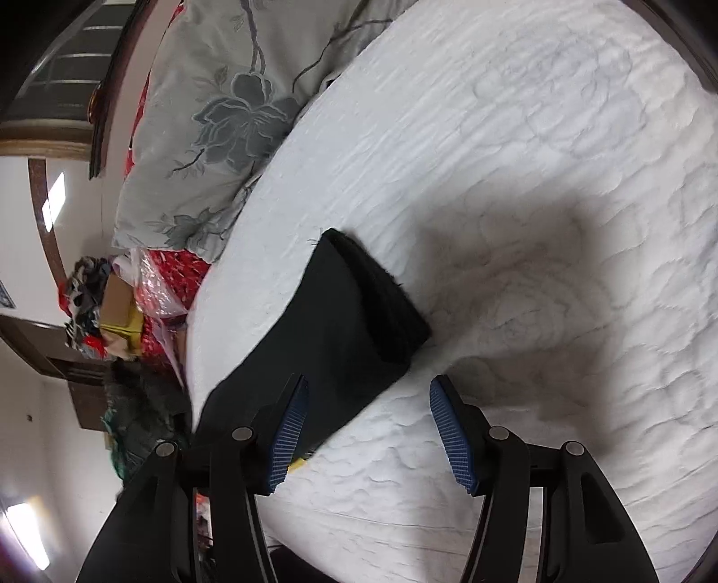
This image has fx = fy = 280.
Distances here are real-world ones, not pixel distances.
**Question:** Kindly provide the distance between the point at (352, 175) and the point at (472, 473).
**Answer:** 19.6 centimeters

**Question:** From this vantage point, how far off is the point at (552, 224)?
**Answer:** 8.7 centimeters

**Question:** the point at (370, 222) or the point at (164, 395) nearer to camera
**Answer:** The point at (370, 222)

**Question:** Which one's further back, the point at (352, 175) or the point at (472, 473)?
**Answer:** The point at (352, 175)

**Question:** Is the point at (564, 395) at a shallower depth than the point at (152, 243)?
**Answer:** Yes

